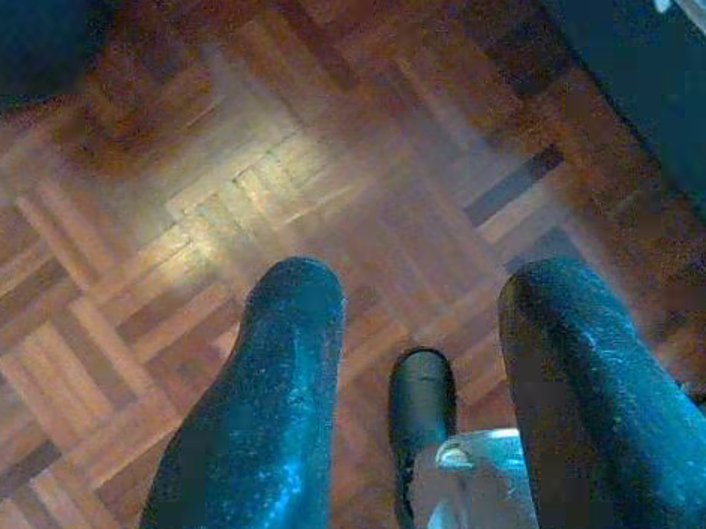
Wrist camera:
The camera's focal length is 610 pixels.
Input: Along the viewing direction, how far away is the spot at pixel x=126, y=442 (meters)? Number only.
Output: 0.649
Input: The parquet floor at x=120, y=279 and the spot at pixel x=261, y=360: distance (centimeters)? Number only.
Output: 62.8
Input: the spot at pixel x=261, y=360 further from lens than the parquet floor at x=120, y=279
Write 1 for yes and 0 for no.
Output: 0
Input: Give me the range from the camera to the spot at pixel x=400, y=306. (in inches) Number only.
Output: 25.4
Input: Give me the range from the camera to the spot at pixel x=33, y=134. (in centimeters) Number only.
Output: 65.6
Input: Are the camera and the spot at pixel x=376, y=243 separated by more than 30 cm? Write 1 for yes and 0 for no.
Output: 1
